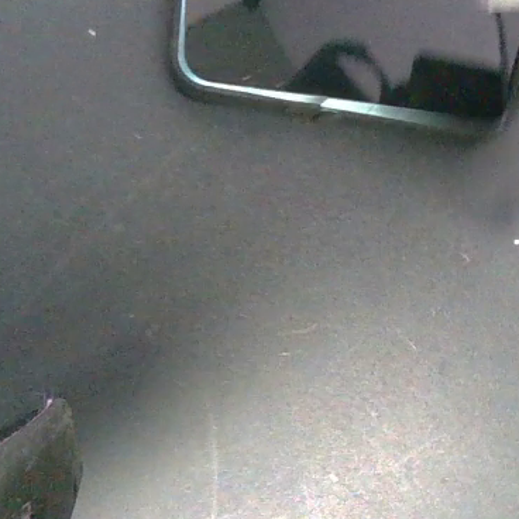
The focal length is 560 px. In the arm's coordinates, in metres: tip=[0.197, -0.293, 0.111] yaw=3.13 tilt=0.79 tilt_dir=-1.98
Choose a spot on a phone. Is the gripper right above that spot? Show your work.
Phone: at (309, 28)
Spot straight below the gripper: (212, 417)
Error right in the image ~ 0.031 m
Error up in the image ~ 0.159 m
Image right, in the arm's axes = (cos(yaw), sin(yaw)) = (cos(3.13), sin(3.13)) = (-1.000, 0.012)
Image up, in the arm's axes = (-sin(yaw), cos(yaw)) = (-0.012, -1.000)
Move = error right * image right + error up * image up = 0.031 * (-1.000, 0.012) + 0.159 * (-0.012, -1.000) = (-0.033, -0.159) m
Goal = tip + move = (0.197, -0.293) + (-0.033, -0.159) = (0.164, -0.452) m
Distance to move = sqrt((-0.033)**2 + (-0.159)**2) = 0.162 m
Lined up (within 0.02 m)? 0.162 >= 0.02, so no
